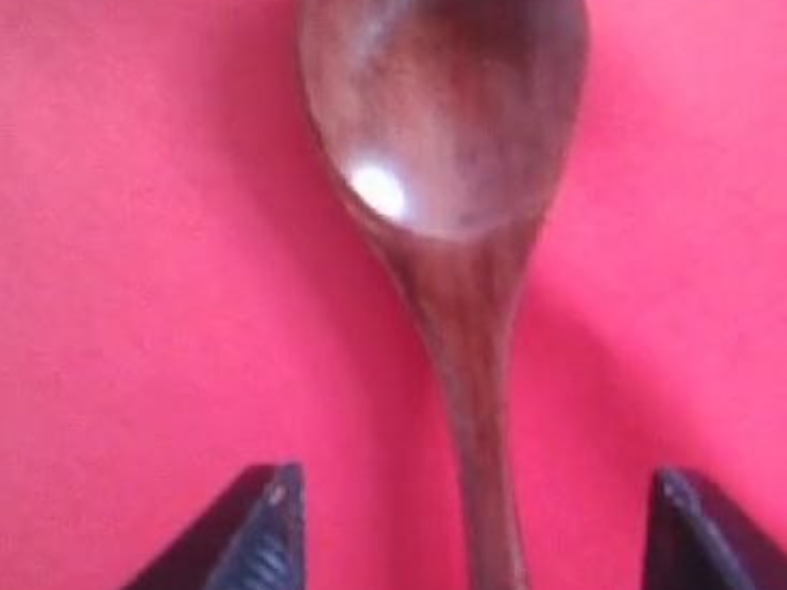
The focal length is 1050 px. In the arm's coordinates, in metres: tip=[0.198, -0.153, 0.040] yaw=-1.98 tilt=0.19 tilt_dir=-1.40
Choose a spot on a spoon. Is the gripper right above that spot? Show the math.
Spoon: at (451, 76)
Where the gripper would land: (443, 407)
Offset right in the image ≈ 0.001 m
Offset up in the image ≈ 0.050 m
Image right, in the arm's axes = (cos(yaw), sin(yaw)) = (cos(-1.98), sin(-1.98)) = (-0.398, -0.917)
Image up, in the arm's axes = (-sin(yaw), cos(yaw)) = (0.917, -0.398)
Move = offset right × image right + offset up × image up = 0.001 × (-0.398, -0.917) + 0.050 × (0.917, -0.398) = (0.045, -0.021) m
New position = tip + move = (0.198, -0.153) + (0.045, -0.021) = (0.243, -0.174) m
Length of the move = √(0.045² + (-0.021)²) = 0.050 m
Lined up (within 0.02 m)? 0.050 ≥ 0.02, so no
